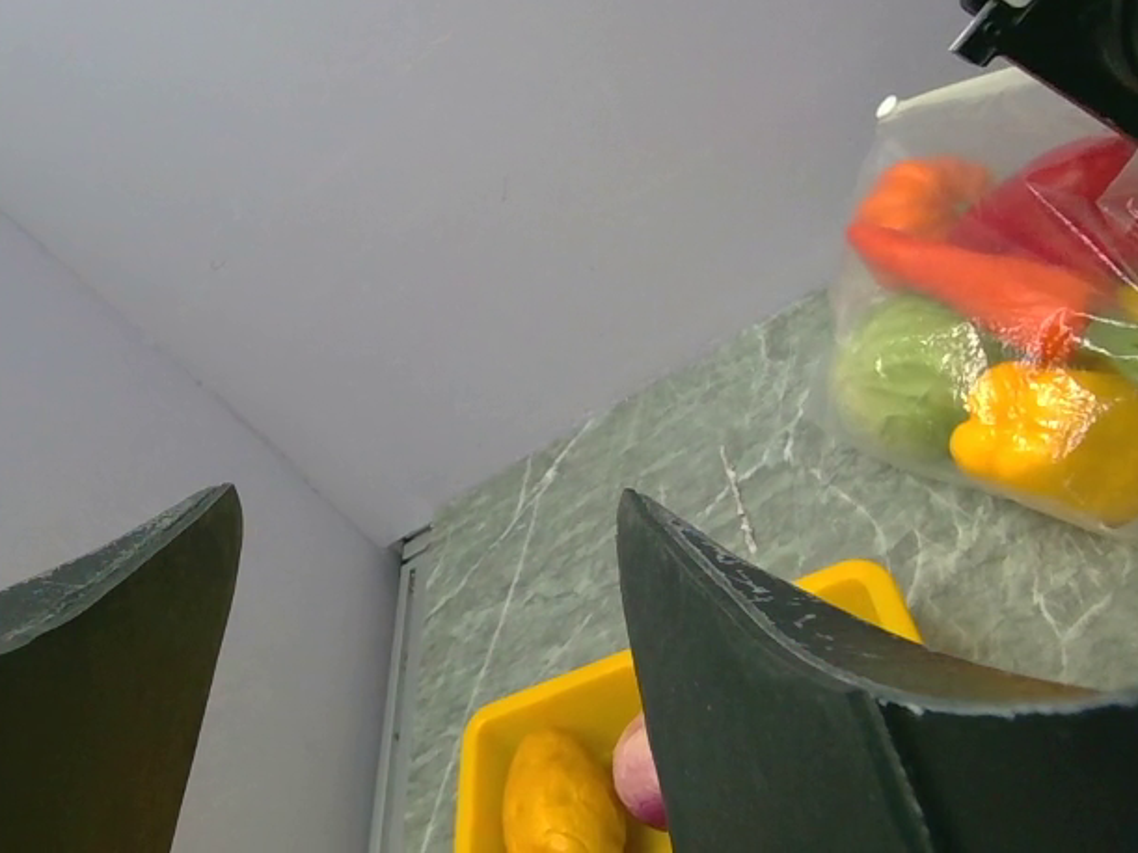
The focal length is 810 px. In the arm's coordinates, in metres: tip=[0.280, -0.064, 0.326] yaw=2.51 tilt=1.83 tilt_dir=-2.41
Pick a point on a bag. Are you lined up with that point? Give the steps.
Bag: pixel (1036, 367)
Going straight down, the gripper lands: below the picture
Gap right in the picture ≈ 0.165 m
Gap up in the picture ≈ 0.203 m
Picture right, in the arm's axes = (cos(yaw), sin(yaw)) = (cos(2.51), sin(2.51)) = (-0.807, 0.590)
Picture up, in the arm's axes = (-sin(yaw), cos(yaw)) = (-0.590, -0.807)
Move = gap right × picture right + gap up × picture up = 0.165 × (-0.807, 0.590) + 0.203 × (-0.590, -0.807) = (-0.253, -0.066) m
Goal = tip + move = (0.280, -0.064) + (-0.253, -0.066) = (0.027, -0.130) m
Distance to move = √((-0.253)² + (-0.066)²) = 0.261 m
Lined up (within 0.02 m)? 0.261 ≥ 0.02, so no
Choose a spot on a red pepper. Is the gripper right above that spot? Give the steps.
Red pepper: pixel (1042, 218)
Going straight down, the gripper lands: below the picture
Gap right in the picture ≈ 0.219 m
Gap up in the picture ≈ 0.283 m
Picture right, in the arm's axes = (cos(yaw), sin(yaw)) = (cos(2.51), sin(2.51)) = (-0.807, 0.590)
Picture up, in the arm's axes = (-sin(yaw), cos(yaw)) = (-0.590, -0.807)
Move = gap right × picture right + gap up × picture up = 0.219 × (-0.807, 0.590) + 0.283 × (-0.590, -0.807) = (-0.344, -0.099) m
Goal = tip + move = (0.280, -0.064) + (-0.344, -0.099) = (-0.064, -0.163) m
Distance to move = √((-0.344)² + (-0.099)²) = 0.358 m
Lined up (within 0.02 m)? 0.358 ≥ 0.02, so no
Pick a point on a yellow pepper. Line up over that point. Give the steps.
Yellow pepper: pixel (1070, 438)
Going straight down, the gripper lands: below the picture
Gap right in the picture ≈ 0.156 m
Gap up in the picture ≈ 0.174 m
Picture right, in the arm's axes = (cos(yaw), sin(yaw)) = (cos(2.51), sin(2.51)) = (-0.807, 0.590)
Picture up, in the arm's axes = (-sin(yaw), cos(yaw)) = (-0.590, -0.807)
Move = gap right × picture right + gap up × picture up = 0.156 × (-0.807, 0.590) + 0.174 × (-0.590, -0.807) = (-0.229, -0.048) m
Goal = tip + move = (0.280, -0.064) + (-0.229, -0.048) = (0.051, -0.112) m
Distance to move = √((-0.229)² + (-0.048)²) = 0.234 m
Already lined up (within 0.02 m)? 0.234 ≥ 0.02, so no
